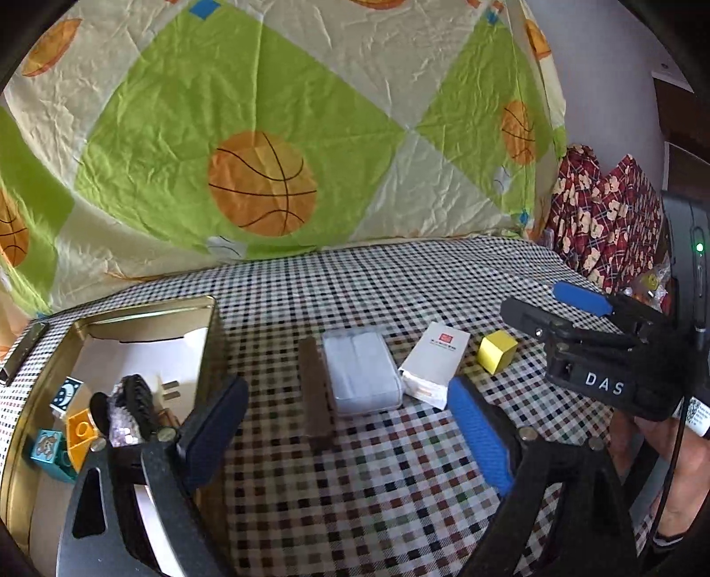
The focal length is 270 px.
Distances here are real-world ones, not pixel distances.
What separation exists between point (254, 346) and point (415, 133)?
1.294 ft

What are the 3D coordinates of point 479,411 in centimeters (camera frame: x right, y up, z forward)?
(4.8, -3.9, 8.4)

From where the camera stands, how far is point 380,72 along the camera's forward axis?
0.30 meters

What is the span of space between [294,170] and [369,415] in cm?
32.2

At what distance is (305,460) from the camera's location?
0.510ft

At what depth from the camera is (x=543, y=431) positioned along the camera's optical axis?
0.514ft

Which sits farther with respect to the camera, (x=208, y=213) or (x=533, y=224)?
(x=533, y=224)

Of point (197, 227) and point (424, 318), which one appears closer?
point (424, 318)

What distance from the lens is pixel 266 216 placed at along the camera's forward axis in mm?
359

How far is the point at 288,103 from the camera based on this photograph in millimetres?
287

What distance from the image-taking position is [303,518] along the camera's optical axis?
0.391 feet

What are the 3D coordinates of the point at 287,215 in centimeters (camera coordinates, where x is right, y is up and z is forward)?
(-8.6, 12.6, 37.0)

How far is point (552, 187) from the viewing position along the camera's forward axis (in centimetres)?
56.7

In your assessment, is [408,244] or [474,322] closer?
[474,322]

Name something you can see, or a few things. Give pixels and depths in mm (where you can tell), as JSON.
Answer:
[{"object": "dark phone", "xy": [22, 353]}, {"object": "yellow cube", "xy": [496, 351], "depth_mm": 208}, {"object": "gold tin", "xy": [133, 313], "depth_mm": 221}, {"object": "clear plastic case", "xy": [361, 370]}, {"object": "white card box", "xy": [436, 357], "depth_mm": 205}, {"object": "brown bar", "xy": [315, 393], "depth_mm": 179}]

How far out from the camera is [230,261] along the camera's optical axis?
0.40m

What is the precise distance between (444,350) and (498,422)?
139mm

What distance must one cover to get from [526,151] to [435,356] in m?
0.56
